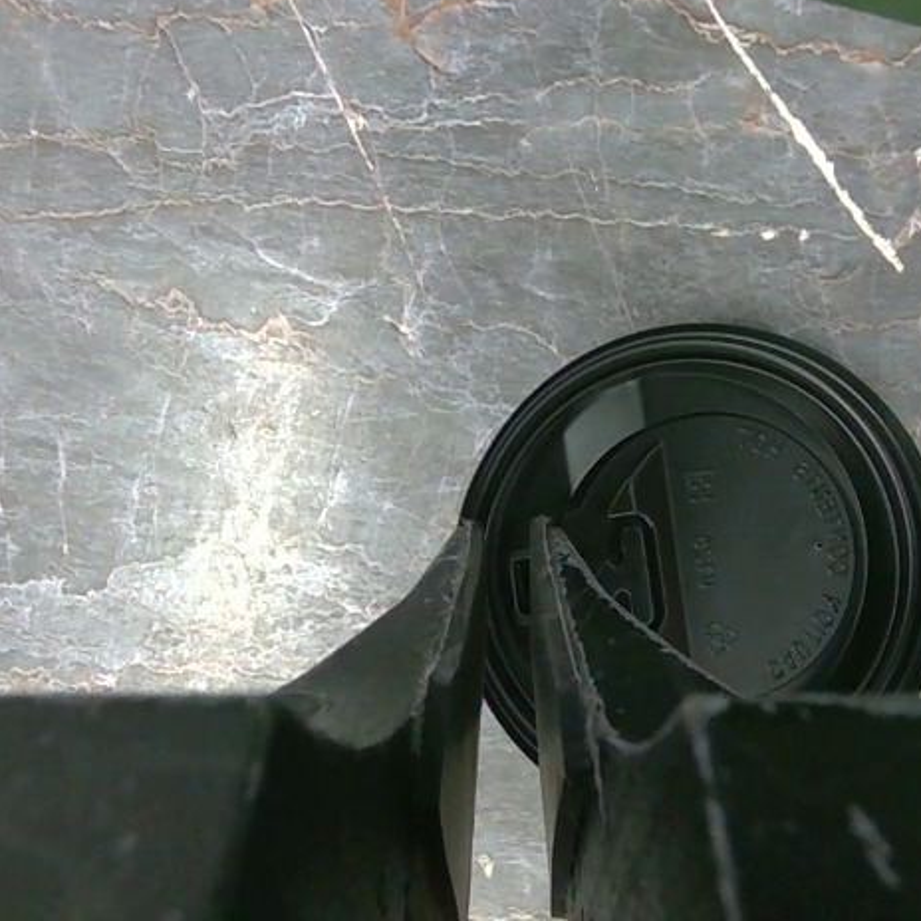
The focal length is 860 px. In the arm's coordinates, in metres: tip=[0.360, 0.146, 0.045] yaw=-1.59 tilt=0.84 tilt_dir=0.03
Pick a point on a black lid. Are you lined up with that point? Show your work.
Black lid: at (715, 459)
Spot straight below the gripper: (511, 532)
Gap right in the picture ≈ 0.040 m
Gap up in the picture ≈ 0.014 m
Picture right, in the arm's axes = (cos(yaw), sin(yaw)) = (cos(-1.59), sin(-1.59)) = (-0.019, -1.000)
Picture up, in the arm's axes = (-sin(yaw), cos(yaw)) = (1.000, -0.019)
Move = gap right * picture right + gap up * picture up = 0.040 * (-0.019, -1.000) + 0.014 * (1.000, -0.019) = (0.013, -0.040) m
Goal = tip + move = (0.360, 0.146) + (0.013, -0.040) = (0.373, 0.106) m
Distance to move = sqrt(0.013^2 + (-0.040)^2) = 0.042 m
Lined up (within 0.02 m)? 0.042 >= 0.02, so no
